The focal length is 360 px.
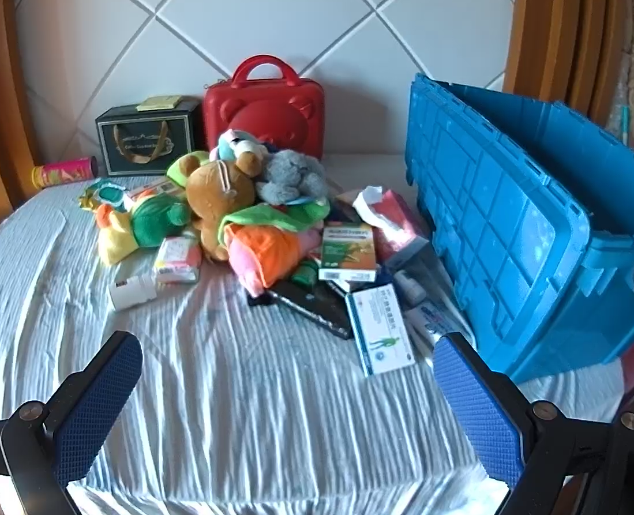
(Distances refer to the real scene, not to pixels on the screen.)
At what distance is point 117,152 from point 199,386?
2.309 feet

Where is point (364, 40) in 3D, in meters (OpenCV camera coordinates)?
(0.144, -0.594, 0.844)

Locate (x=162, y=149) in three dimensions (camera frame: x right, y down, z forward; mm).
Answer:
(-396, -276, 823)

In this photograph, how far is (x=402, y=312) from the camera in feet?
1.789

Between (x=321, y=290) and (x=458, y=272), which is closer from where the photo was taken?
(x=458, y=272)

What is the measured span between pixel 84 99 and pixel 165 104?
0.297 metres

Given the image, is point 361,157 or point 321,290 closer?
point 321,290

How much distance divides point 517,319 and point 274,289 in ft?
1.168

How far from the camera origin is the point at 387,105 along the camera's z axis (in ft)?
3.210

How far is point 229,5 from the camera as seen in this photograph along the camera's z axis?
2.398ft

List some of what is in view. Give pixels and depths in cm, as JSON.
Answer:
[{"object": "tissue pack", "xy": [387, 212], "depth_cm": 62.2}, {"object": "brown teddy bear", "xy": [215, 198], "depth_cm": 55.2}, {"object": "orange plush", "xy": [267, 250], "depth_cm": 53.6}, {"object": "green plush", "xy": [157, 218], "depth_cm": 58.1}, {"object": "white bottle", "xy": [131, 293], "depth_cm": 52.0}, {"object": "big blue container", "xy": [543, 218], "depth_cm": 28.5}]

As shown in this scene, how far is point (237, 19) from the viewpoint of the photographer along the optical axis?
0.760m

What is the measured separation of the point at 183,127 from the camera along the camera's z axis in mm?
803

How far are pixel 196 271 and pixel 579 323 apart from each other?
0.582m

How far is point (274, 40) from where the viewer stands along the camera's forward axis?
81.4 cm

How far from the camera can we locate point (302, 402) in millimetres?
436

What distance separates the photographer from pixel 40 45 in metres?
0.656

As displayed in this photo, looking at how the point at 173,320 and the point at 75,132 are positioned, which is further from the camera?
the point at 75,132
